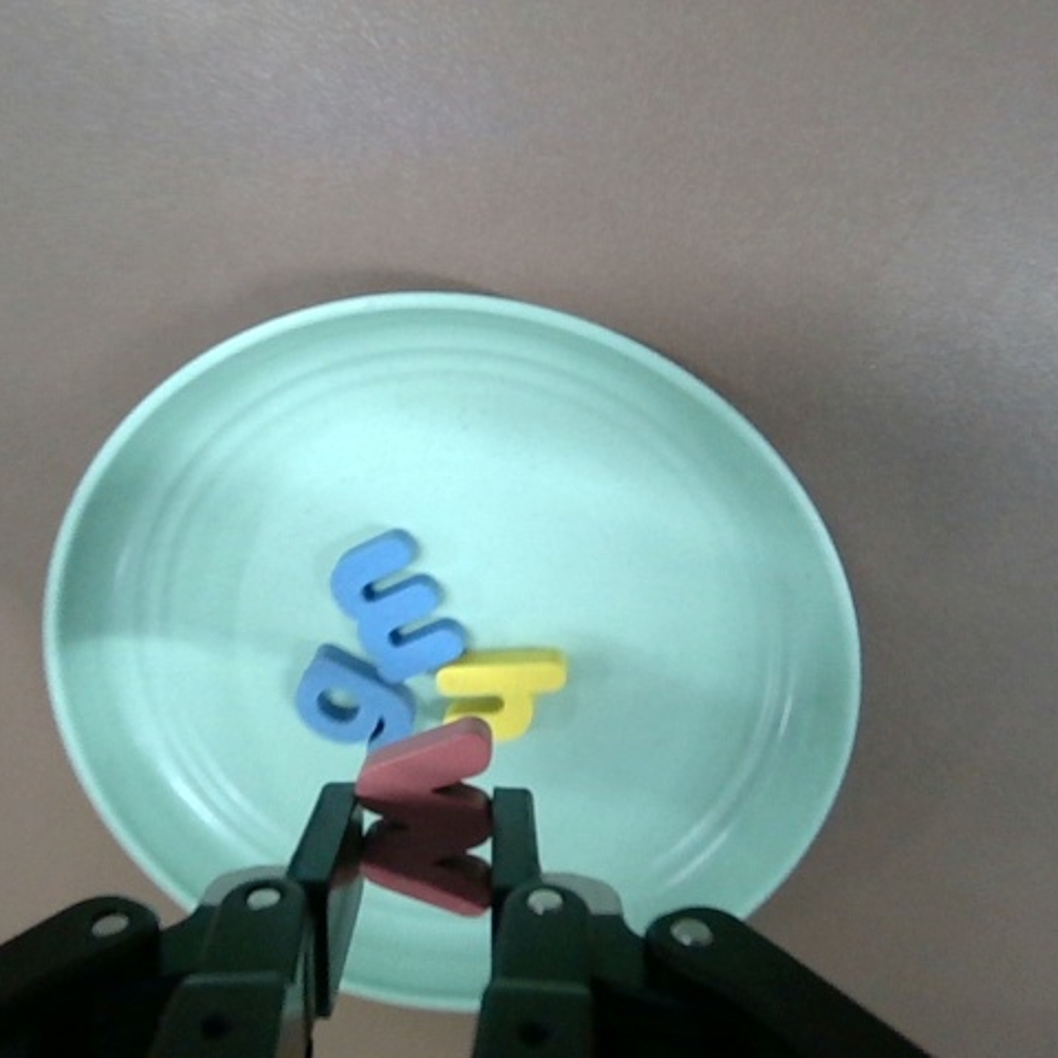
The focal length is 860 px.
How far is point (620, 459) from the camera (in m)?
0.202
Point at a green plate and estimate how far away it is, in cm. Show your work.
Position in the image: (596, 512)
Edge pixels: (48, 586), (854, 625)
Span in the image = sqrt((854 - 48)^2 + (625 - 586)^2) = 807 px
True span ≈ 19.0 cm
Depth = focal length * true span / span in the image = 860 * 19.0 / 807 = 20.2 cm
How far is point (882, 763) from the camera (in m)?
0.237
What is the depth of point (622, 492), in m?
0.206
